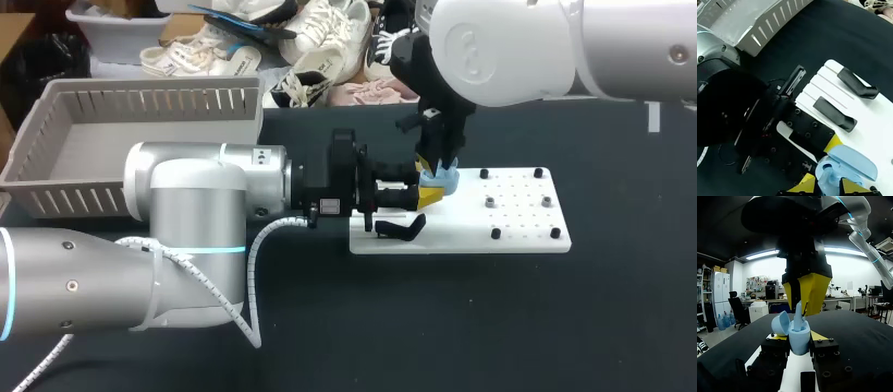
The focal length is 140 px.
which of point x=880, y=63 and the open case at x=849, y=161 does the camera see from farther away point x=880, y=63
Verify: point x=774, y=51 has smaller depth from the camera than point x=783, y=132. No.
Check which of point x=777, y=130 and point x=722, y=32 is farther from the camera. point x=722, y=32
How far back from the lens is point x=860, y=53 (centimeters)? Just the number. 24.6
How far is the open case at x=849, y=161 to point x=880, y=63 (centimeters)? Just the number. 21.4
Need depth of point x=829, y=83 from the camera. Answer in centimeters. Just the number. 23.9
